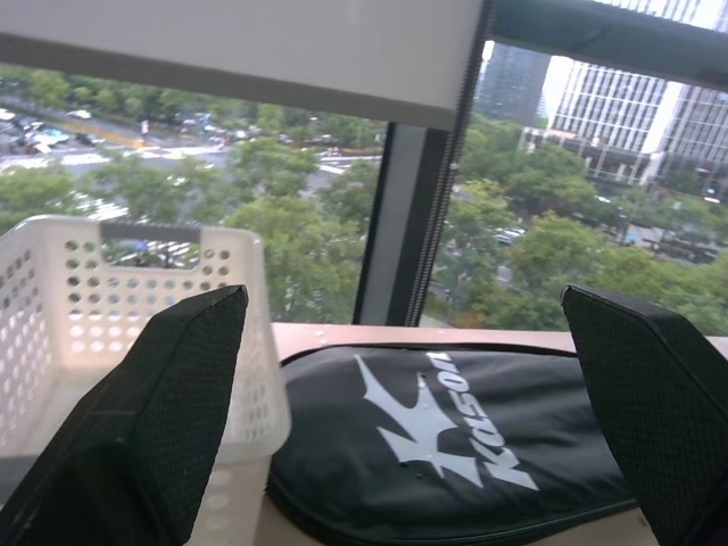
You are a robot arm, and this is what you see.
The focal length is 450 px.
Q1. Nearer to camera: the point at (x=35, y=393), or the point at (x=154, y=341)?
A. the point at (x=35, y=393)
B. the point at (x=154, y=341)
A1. B. the point at (x=154, y=341)

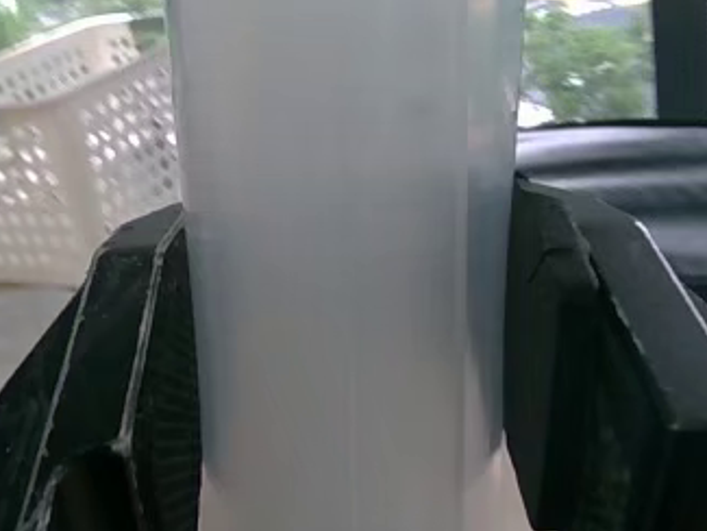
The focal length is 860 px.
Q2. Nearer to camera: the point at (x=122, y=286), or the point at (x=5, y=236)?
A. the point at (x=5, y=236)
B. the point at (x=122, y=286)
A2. B. the point at (x=122, y=286)

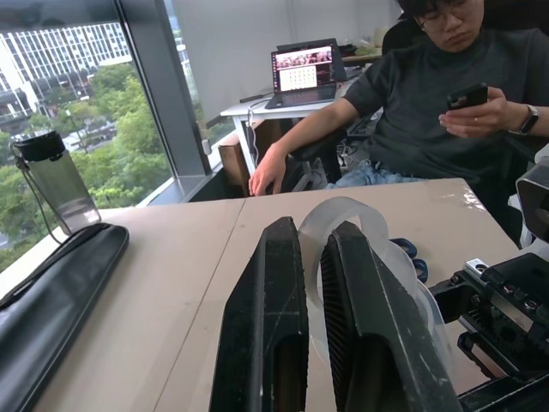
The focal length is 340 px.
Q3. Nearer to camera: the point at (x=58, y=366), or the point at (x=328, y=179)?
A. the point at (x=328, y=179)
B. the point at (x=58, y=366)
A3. B. the point at (x=58, y=366)

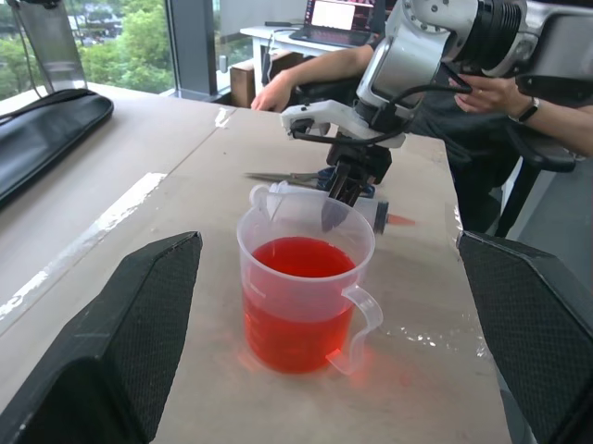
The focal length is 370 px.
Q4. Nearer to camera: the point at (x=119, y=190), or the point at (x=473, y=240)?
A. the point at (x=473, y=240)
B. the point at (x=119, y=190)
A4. A. the point at (x=473, y=240)

